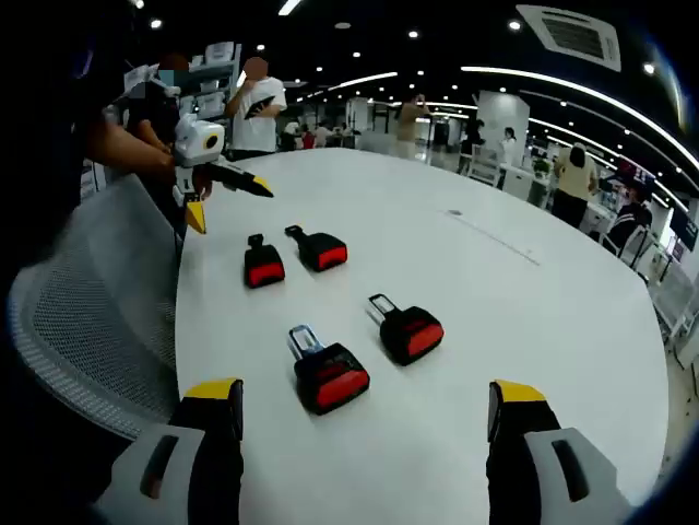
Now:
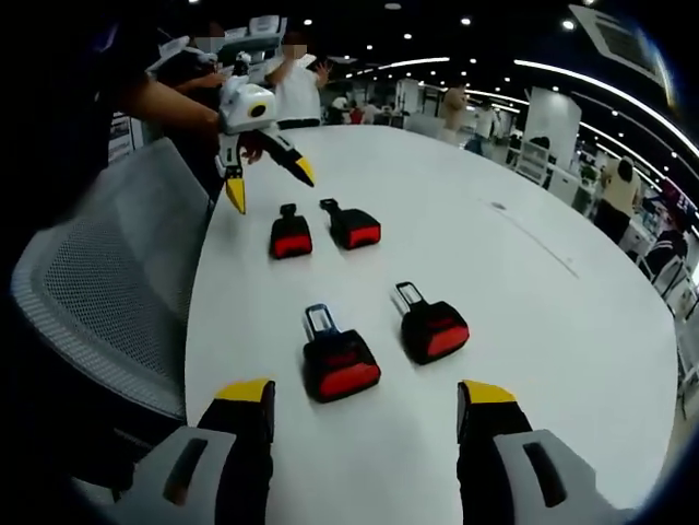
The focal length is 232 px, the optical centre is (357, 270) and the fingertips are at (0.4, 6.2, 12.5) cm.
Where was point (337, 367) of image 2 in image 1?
[329, 379]
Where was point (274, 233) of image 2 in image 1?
[247, 264]
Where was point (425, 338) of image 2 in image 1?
[404, 341]
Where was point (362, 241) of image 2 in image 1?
[330, 262]
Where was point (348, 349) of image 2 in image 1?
[336, 361]
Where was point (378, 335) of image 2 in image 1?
[360, 345]
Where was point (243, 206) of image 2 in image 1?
[203, 226]
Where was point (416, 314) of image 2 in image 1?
[392, 321]
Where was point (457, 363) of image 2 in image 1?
[437, 360]
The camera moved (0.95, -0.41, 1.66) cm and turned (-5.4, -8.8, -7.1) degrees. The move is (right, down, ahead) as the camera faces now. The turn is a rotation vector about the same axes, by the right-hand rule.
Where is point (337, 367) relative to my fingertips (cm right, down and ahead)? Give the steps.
Match in image 1: (329, 379)
Lens distortion: too large to triangulate
Estimated depth: about 15.6 cm
Right of the camera: about -1.4 cm
Down from the camera: about 7.0 cm
From the fingertips = (right, down, depth) - fingertips = (-1.4, 7.0, 15.6) - (0.4, 6.2, 12.5) = (-1.8, 0.8, 3.1) cm
Between the fingers? no
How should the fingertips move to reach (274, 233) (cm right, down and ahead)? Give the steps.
Match in image 1: (247, 264)
Lens distortion: too large to triangulate
Estimated depth: about 27.3 cm
Right of the camera: about -10.3 cm
Down from the camera: about -4.6 cm
From the fingertips = (right, down, depth) - fingertips = (-10.3, -4.6, 27.3) - (0.4, 6.2, 12.5) = (-10.7, -10.8, 14.8) cm
Between the fingers? no
